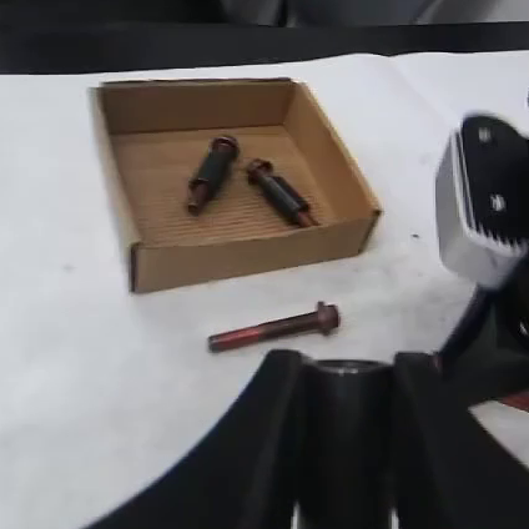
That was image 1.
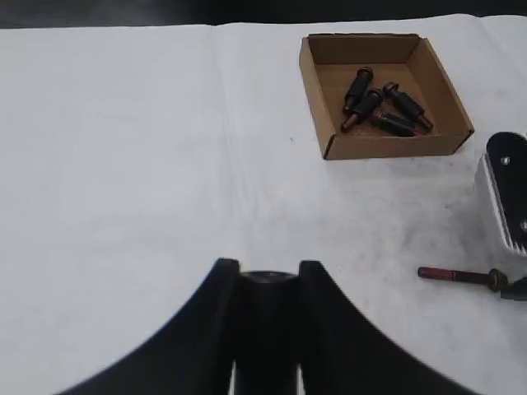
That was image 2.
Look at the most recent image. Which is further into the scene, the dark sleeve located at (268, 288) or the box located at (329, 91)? The box is farther.
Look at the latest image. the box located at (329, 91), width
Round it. That'd be about 6 in.
